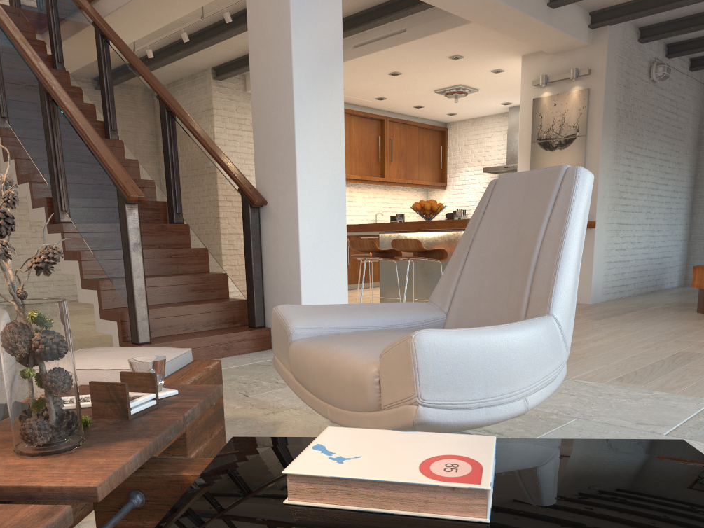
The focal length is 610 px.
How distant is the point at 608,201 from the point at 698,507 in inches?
268

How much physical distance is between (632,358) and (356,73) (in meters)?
5.59

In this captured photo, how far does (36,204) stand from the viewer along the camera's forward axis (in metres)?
4.67

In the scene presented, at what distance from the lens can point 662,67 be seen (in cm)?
770

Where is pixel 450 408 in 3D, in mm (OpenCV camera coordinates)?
(256, 370, 1538)

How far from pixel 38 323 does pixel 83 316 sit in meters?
6.29

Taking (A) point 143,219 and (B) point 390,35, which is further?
(B) point 390,35

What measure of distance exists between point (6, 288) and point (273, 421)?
704 cm

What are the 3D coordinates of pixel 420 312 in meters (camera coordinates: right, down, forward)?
(0.27, 0.19, 2.42)

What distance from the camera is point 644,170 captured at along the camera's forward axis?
311 inches

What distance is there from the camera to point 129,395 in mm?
1387

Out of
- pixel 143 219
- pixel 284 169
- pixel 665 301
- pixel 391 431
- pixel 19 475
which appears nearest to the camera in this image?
pixel 19 475

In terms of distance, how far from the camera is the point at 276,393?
308 cm

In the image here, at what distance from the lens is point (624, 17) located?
671 centimetres

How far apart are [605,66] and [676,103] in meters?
2.24

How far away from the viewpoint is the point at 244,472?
1.08 metres

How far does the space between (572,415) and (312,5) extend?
120 inches

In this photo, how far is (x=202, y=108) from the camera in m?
8.87

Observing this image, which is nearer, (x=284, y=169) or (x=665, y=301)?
(x=284, y=169)

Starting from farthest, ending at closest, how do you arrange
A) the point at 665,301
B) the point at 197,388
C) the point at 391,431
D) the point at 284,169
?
the point at 665,301, the point at 284,169, the point at 197,388, the point at 391,431

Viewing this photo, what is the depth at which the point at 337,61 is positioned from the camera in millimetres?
4376

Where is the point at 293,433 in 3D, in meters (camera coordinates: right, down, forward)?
(-0.24, 0.68, 2.40)
